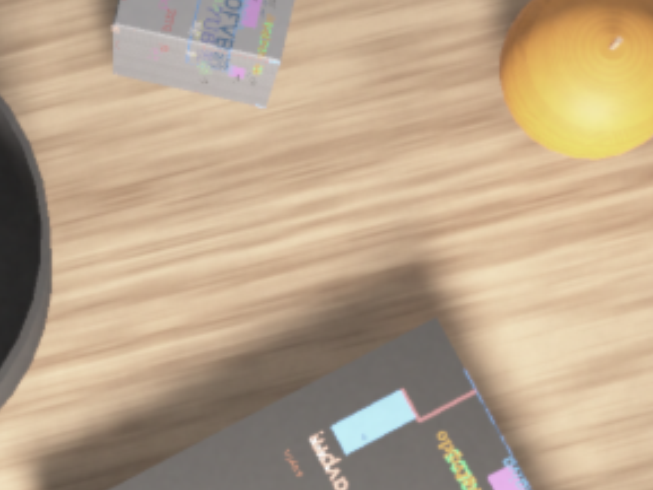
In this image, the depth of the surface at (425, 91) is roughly 82.4 centimeters.
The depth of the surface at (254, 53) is 73.9 centimeters.
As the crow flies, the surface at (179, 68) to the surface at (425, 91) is 10.7 centimeters.
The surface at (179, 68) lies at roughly 78.0 centimeters from the camera.
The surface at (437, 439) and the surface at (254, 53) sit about 16.6 centimeters from each other.
